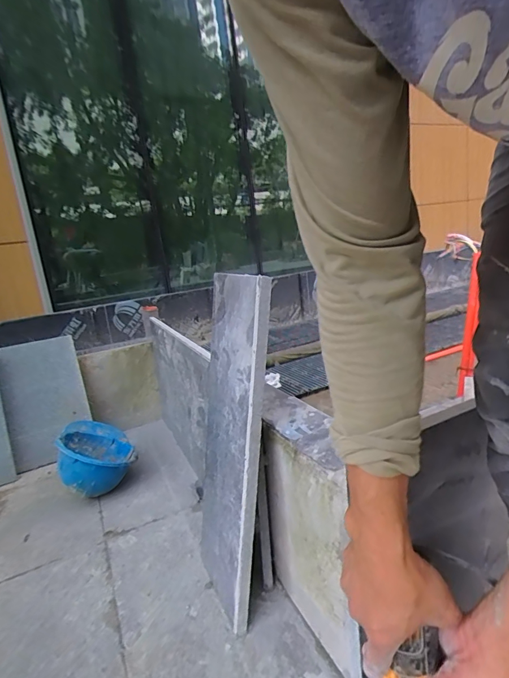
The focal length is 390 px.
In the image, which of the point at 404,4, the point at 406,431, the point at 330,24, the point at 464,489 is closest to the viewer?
the point at 404,4

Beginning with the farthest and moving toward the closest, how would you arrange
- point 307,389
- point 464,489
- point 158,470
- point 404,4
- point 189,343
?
point 307,389
point 158,470
point 189,343
point 464,489
point 404,4

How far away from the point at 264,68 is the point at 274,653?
2.512ft

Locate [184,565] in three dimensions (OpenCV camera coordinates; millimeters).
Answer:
(-147, 474, 819)

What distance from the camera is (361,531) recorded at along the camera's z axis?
0.337 m

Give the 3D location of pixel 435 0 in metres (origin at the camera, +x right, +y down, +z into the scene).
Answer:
(0.080, -0.149, 0.172)

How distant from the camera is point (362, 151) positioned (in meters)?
0.244

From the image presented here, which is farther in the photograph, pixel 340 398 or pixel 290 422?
pixel 290 422

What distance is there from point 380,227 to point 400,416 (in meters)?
0.152

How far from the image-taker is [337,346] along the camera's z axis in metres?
0.322

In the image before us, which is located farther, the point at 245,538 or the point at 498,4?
the point at 245,538

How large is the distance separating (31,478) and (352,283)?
52.45 inches

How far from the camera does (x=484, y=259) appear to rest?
43.1 cm

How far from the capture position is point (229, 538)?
0.666 meters

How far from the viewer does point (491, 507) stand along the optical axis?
51.7 centimetres

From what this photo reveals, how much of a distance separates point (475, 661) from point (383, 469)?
0.193 meters

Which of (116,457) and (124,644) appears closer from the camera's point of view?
(124,644)

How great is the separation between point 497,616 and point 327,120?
15.98 inches

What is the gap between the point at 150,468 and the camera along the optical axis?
1212 millimetres

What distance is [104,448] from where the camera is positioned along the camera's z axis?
4.050 ft

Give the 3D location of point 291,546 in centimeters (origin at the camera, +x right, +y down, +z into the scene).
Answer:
(6.2, 34.9, 65.8)

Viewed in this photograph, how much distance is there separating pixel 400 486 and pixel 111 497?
0.980 m

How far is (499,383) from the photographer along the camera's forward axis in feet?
1.201
